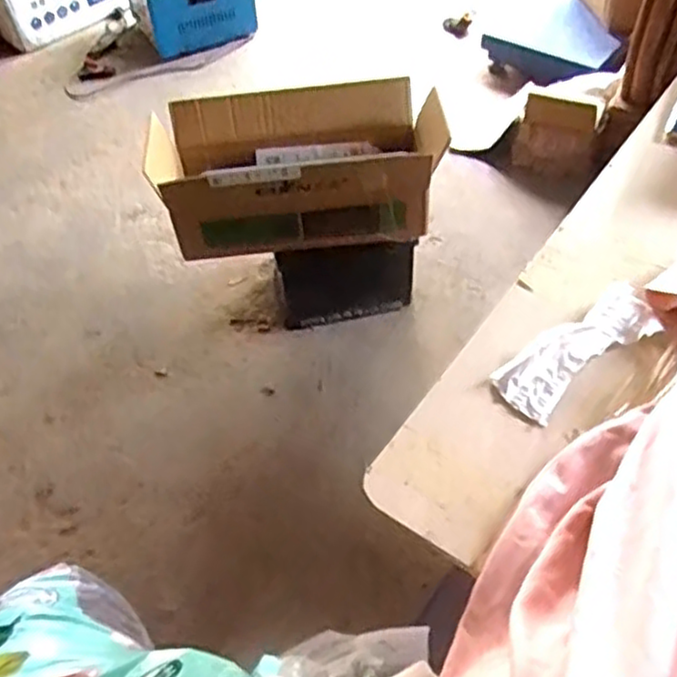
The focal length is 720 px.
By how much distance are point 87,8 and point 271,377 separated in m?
1.141

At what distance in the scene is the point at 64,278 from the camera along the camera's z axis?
4.369 ft

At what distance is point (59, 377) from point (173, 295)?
0.244 m

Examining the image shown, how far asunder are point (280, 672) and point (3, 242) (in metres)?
1.131

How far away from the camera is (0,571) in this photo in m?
1.021

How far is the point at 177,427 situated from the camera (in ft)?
3.723

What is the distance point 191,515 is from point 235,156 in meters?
0.548

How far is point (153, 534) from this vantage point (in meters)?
1.037

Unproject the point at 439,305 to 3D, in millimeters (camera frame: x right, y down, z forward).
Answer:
(175, -57, 1232)

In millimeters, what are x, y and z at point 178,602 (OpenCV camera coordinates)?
(-218, 361, 979)

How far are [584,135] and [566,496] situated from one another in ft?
3.210

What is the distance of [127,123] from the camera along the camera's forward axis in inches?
64.03

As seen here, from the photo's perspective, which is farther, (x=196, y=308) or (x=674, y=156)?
(x=196, y=308)

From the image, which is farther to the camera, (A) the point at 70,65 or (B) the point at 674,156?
(A) the point at 70,65

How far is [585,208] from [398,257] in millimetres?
467

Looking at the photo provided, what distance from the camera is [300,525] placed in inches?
40.85

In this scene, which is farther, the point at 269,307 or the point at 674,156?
the point at 269,307

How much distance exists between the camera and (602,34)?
4.936ft

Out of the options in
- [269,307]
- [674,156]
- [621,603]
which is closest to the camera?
[621,603]

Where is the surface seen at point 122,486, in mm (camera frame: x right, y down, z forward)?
(-326, 223, 1080)

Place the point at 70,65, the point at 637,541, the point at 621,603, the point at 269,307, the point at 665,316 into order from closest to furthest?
1. the point at 621,603
2. the point at 637,541
3. the point at 665,316
4. the point at 269,307
5. the point at 70,65

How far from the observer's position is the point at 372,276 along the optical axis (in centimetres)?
121.2

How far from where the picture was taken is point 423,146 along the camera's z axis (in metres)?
1.007
